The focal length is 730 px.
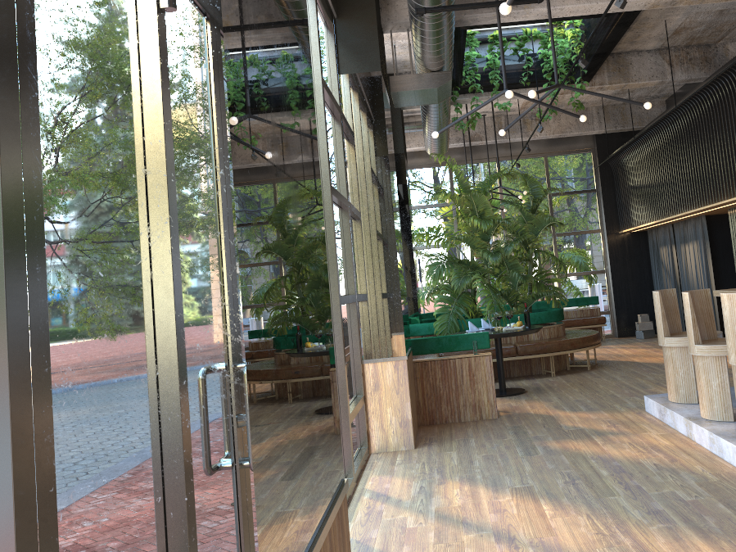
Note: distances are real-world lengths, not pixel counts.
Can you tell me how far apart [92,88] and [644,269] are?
1378 cm

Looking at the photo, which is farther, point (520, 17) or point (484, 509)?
point (520, 17)

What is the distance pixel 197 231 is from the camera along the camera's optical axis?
1.35 m

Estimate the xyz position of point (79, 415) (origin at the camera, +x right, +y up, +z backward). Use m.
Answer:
(-0.51, -0.24, -1.36)

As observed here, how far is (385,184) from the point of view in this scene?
6.30m

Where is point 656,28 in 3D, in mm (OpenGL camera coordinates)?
(3778, 3253, -9045)

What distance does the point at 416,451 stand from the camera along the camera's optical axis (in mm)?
6146

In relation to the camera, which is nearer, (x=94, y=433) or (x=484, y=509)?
(x=94, y=433)

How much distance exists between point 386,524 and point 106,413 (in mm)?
3284

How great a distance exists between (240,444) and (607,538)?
9.65 feet

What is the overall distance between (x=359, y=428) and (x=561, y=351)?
13.9ft

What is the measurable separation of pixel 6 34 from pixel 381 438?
529 centimetres

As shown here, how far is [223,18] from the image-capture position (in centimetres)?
136

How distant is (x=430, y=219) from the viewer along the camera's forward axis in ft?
47.5

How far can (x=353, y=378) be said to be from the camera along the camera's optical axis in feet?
20.0

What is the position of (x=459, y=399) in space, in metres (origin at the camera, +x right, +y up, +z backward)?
(0.91, -1.21, -7.20)

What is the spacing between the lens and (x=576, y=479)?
478 cm

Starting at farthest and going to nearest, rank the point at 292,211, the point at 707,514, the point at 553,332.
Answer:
the point at 553,332 > the point at 707,514 > the point at 292,211

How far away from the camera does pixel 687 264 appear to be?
11.6 metres

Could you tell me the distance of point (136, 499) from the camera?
1351 millimetres

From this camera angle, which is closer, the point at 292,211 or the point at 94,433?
the point at 94,433

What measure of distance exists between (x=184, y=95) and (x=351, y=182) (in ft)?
16.4

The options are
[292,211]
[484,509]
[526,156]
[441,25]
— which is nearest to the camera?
[292,211]
